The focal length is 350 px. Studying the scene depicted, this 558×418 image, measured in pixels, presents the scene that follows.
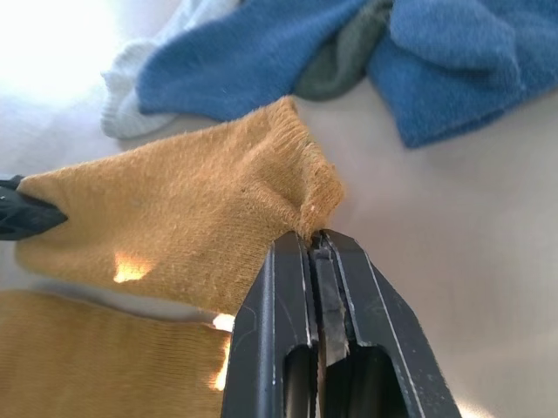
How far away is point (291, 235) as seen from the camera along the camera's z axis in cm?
8.9

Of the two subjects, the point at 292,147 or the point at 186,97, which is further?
the point at 186,97

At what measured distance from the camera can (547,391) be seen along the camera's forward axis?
0.093 metres

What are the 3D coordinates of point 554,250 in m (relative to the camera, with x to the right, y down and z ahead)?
(0.089, 0.013, 0.108)

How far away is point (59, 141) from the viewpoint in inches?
10.14

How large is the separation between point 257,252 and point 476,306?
71 millimetres

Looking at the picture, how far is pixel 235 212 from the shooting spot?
4.45 inches

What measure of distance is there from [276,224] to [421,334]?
53 mm

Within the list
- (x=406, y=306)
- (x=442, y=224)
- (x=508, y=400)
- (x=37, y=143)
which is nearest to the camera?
(x=406, y=306)

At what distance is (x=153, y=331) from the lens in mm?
138

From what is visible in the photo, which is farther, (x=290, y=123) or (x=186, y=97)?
(x=186, y=97)

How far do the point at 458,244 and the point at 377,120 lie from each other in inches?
2.58

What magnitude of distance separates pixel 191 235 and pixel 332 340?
0.074 meters

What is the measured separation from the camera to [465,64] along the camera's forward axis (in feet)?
0.388

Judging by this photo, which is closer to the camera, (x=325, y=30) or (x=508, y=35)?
(x=508, y=35)

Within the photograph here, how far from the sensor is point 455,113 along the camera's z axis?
0.125 meters

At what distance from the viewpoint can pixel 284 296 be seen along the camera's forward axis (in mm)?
65

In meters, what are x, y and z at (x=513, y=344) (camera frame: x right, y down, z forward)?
(0.071, 0.040, 0.100)

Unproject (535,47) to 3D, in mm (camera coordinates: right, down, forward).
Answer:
(90, -55, 116)

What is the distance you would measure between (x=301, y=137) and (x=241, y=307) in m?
0.065

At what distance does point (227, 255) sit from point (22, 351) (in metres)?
0.130

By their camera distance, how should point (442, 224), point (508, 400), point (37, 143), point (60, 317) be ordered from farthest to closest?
1. point (37, 143)
2. point (60, 317)
3. point (442, 224)
4. point (508, 400)

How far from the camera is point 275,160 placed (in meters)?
0.112
